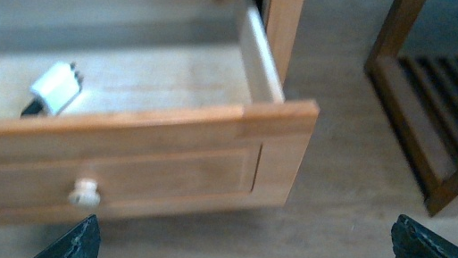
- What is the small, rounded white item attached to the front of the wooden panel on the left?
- It is a knob used as a handle.
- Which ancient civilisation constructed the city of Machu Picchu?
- Machu Picchu was constructed by the Inca civilisation.
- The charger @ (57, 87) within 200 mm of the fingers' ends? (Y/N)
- N
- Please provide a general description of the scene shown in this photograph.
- A light wooden drawer stands open, with a small white object with a dark part lying inside it towards the left. A darker, slatted wooden structure is visible on the right, above a greyish-brown floor. Two black gripper tips appear at the lower corners of the image.
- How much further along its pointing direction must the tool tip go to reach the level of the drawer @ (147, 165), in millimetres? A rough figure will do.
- About 163 mm, forward only.
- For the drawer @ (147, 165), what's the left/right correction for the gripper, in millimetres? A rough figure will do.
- Approximately 59 mm left.
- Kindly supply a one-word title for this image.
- Drawer
